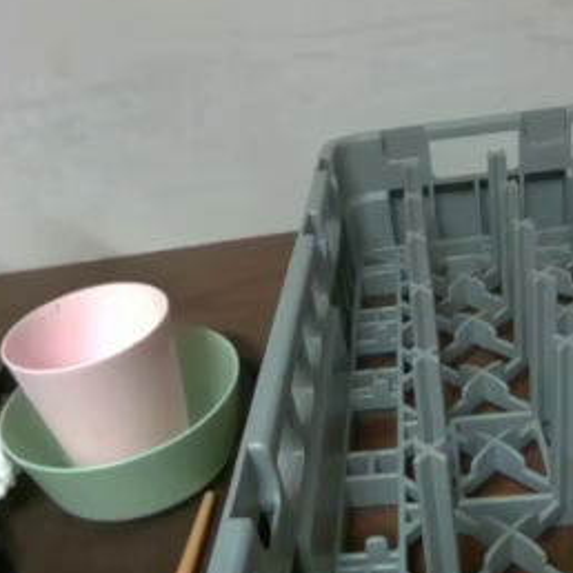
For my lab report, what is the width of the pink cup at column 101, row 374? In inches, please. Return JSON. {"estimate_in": 2.5}
